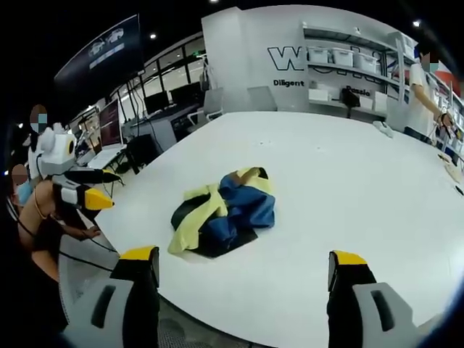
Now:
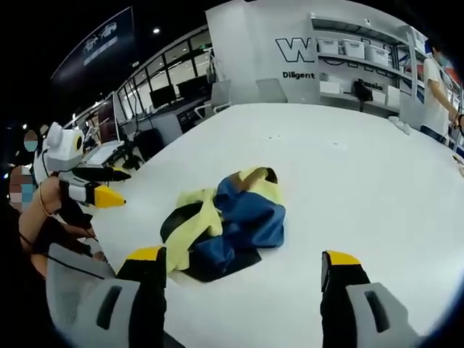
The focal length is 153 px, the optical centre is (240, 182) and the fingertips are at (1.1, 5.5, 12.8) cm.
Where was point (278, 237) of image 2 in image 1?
[270, 218]
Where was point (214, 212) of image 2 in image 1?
[220, 199]
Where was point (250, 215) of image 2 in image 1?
[248, 201]
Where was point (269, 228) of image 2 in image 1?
[262, 211]
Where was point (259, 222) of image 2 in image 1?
[254, 207]
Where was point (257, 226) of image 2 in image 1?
[253, 210]
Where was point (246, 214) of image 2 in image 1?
[245, 201]
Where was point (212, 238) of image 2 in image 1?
[220, 218]
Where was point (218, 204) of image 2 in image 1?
[222, 194]
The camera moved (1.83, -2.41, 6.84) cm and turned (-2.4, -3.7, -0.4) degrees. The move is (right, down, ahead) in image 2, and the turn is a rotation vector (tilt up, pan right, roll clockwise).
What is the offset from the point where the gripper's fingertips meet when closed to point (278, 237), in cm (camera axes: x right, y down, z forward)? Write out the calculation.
In image 1: (270, 218)
Lens distortion: too large to triangulate
Estimated depth ≈ 21.9 cm
Right of the camera ≈ 5.7 cm
Down from the camera ≈ 8.5 cm
From the fingertips = (right, down, depth) − fingertips = (5.7, 8.5, 21.9) − (1.1, 5.5, 12.8) = (4.6, 3.0, 9.1) cm
Between the fingers? no
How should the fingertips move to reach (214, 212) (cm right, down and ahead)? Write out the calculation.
In image 1: (220, 199)
Lens distortion: small
Corrected for the turn = (220, 199) rotated by (2.4, 3.7, 0.4) degrees = (230, 192)
Parallax in y = 192 − 212 = -20 px
Pixels from centre = 192 − 182 = 10 px
Depth = (focal length × move down − pixels from centre × move ahead) / parallax = (153 × (-2.41) − 10 × 6.84) / (-20) = (-368.73 − 68.4) / (-20) = -437.13 / (-20) = 21.9 cm
Right of the camera ≈ -3.9 cm
Down from the camera ≈ 4.4 cm
From the fingertips = (right, down, depth) − fingertips = (-3.9, 4.4, 21.9) − (1.1, 5.5, 12.8) = (-5.0, -1.1, 9.1) cm
Between the fingers? no
